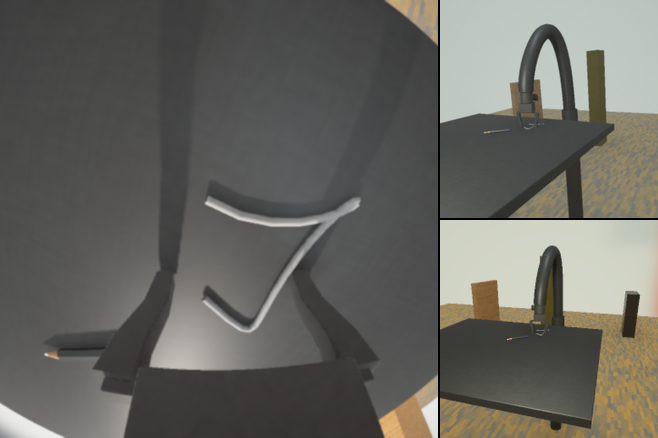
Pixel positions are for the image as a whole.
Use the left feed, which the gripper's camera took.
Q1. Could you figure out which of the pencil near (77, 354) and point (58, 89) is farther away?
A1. the pencil near (77, 354)

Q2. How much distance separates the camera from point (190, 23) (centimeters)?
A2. about 8.4 centimeters

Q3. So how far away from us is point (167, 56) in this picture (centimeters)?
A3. about 9.0 centimeters

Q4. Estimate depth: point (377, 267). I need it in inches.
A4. about 5.1 inches

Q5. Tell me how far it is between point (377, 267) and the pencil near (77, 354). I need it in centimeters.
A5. about 22.3 centimeters

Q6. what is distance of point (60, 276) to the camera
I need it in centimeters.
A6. about 13.9 centimeters

